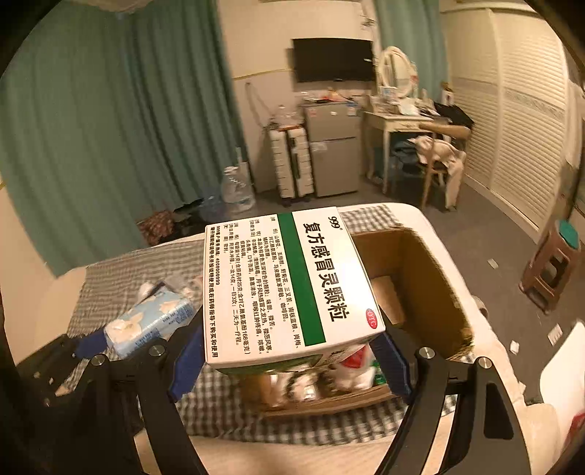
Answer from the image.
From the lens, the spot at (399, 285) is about 0.385m away.
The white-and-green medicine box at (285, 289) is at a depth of 0.098m.
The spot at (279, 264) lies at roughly 0.106m from the camera.
